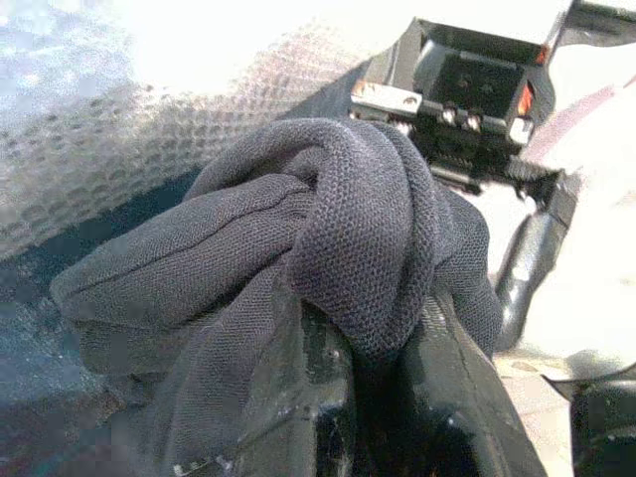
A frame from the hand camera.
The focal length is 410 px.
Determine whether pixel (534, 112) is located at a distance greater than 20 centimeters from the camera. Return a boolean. False
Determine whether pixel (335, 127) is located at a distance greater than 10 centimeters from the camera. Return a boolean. False
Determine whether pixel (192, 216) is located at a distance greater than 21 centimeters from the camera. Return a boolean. False
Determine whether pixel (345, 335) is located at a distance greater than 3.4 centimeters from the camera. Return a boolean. True
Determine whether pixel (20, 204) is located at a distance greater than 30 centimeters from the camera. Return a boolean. False
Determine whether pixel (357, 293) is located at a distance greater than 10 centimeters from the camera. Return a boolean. False
